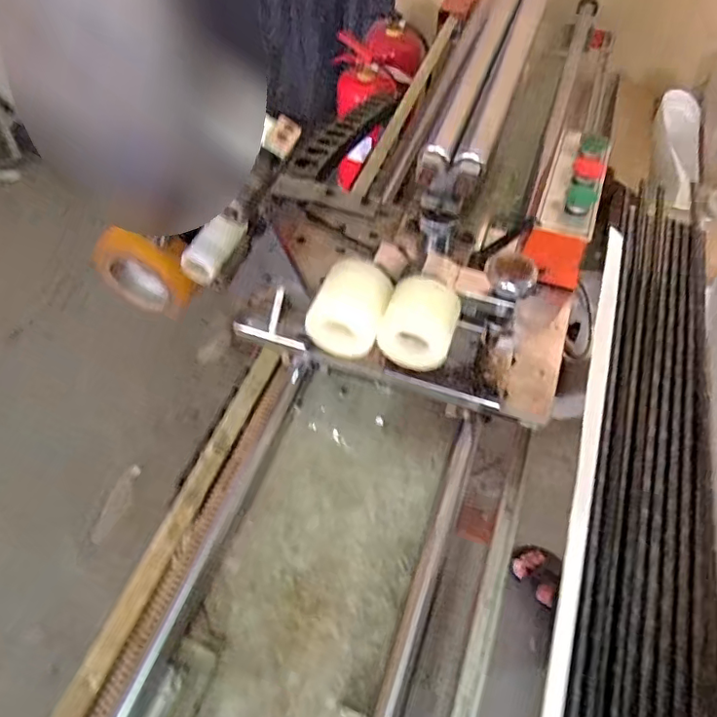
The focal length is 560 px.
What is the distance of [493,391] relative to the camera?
0.678 meters

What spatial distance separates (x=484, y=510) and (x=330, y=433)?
219 mm

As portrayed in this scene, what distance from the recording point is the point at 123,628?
0.610 m

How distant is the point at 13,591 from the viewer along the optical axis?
132.2 cm

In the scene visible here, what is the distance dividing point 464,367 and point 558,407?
0.889 feet

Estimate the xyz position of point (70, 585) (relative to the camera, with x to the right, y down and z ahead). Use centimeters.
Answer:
(-70.5, 55.7, 137.9)

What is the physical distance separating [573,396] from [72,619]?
49.87 inches

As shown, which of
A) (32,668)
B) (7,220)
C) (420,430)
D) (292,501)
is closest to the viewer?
(292,501)

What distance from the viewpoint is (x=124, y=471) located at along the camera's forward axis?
4.888 ft

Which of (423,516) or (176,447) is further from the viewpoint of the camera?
(176,447)

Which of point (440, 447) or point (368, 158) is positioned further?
point (368, 158)

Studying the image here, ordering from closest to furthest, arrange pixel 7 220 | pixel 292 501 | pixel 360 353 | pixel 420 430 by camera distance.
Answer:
pixel 360 353, pixel 292 501, pixel 420 430, pixel 7 220

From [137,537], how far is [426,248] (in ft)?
3.661

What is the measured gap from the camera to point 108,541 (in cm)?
143.4

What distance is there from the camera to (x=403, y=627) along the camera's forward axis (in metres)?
0.624

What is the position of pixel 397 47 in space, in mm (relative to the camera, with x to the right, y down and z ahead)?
(130, -1028, 1860)

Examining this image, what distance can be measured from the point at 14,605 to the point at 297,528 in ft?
3.411

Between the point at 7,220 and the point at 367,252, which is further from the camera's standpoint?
the point at 7,220

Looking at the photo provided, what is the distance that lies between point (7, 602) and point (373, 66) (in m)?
1.720

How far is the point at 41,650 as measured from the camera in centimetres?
130.5

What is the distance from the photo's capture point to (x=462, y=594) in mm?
651

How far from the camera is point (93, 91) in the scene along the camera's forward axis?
1.795 ft

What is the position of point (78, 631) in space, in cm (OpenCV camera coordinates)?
(-67.2, 65.6, 135.1)
